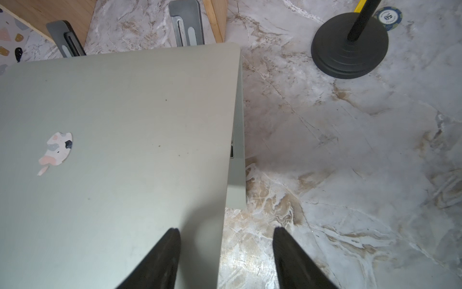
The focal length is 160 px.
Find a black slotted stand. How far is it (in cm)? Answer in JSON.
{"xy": [350, 41], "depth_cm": 26.5}
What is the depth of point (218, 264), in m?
0.091
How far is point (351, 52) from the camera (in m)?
0.262
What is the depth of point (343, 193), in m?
0.243
